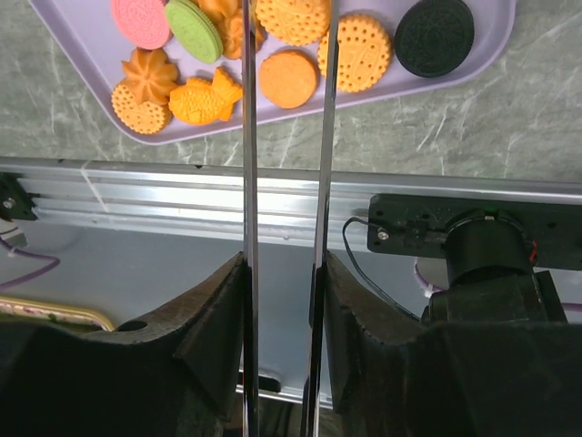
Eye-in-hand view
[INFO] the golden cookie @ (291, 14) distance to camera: 217mm.
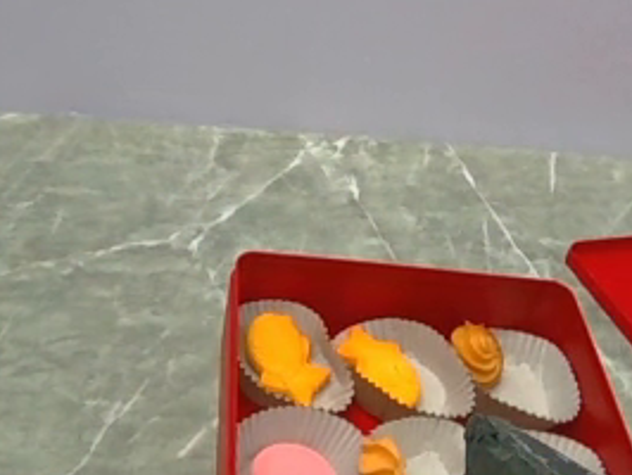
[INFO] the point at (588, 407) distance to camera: 513mm.
